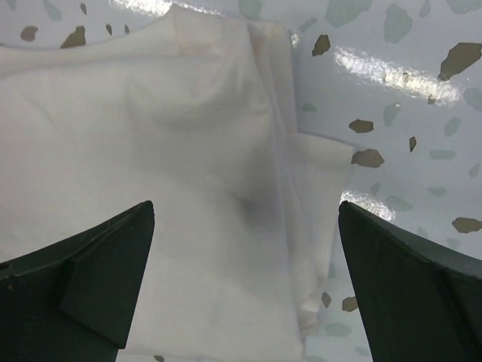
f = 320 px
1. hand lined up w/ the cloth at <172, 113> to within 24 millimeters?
no
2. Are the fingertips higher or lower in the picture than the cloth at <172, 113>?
lower
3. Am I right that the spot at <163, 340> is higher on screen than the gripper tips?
no
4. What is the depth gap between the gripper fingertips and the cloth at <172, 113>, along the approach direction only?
~2.0 inches
